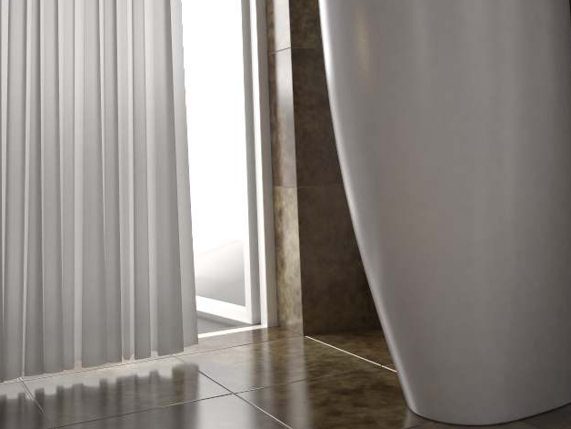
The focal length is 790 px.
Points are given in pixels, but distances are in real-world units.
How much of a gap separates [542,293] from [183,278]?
85 centimetres

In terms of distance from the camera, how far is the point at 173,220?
1807mm

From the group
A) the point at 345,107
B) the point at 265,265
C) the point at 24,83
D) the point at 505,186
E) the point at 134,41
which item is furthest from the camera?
the point at 265,265

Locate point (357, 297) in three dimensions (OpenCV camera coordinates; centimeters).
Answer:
(19, 20, 212)

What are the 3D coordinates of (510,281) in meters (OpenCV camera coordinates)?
(0.36, 0.10, 1.31)

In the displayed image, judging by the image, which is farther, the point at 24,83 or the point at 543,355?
the point at 24,83

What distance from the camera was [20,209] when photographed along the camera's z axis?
166cm

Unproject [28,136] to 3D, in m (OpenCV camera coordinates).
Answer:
(-0.55, -0.17, 1.70)

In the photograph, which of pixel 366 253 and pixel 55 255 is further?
pixel 55 255

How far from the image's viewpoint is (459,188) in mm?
1259

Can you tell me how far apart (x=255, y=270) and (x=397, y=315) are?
86 cm

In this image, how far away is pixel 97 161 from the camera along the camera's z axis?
1.73 m

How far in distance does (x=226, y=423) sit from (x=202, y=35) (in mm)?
1266

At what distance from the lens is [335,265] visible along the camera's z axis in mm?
2086

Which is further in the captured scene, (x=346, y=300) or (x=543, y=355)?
(x=346, y=300)

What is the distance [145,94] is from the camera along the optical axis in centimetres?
178

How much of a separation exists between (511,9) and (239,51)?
1.07 m

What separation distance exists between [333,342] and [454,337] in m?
0.66

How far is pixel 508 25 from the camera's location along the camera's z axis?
4.00ft

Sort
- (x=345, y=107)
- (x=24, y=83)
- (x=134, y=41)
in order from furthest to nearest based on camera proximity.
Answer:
(x=134, y=41) → (x=24, y=83) → (x=345, y=107)

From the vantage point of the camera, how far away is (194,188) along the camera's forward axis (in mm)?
2434

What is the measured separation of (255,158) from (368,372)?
71 centimetres

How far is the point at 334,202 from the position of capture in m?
2.08
